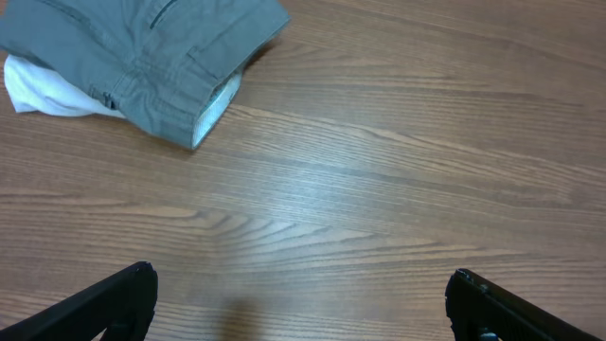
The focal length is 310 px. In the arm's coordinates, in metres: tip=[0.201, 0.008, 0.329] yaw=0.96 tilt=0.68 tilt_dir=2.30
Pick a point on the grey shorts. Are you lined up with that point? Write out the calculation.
Grey shorts: at (148, 53)
Going straight down, the gripper lands at: (257, 244)
Error right in the picture: about -0.138 m
Error up in the picture: about 0.218 m
Picture right, in the arm's axes = (cos(yaw), sin(yaw)) = (cos(0.96), sin(0.96)) = (0.574, 0.819)
Picture up, in the arm's axes = (-sin(yaw), cos(yaw)) = (-0.819, 0.574)
Move = error right * picture right + error up * picture up = -0.138 * (0.574, 0.819) + 0.218 * (-0.819, 0.574) = (-0.258, 0.012) m
Target = tip + move = (0.201, 0.008) + (-0.258, 0.012) = (-0.057, 0.020) m
Distance to move = sqrt((-0.258)^2 + 0.012^2) = 0.258 m
Lined up (within 0.02 m)? 0.258 >= 0.02, so no
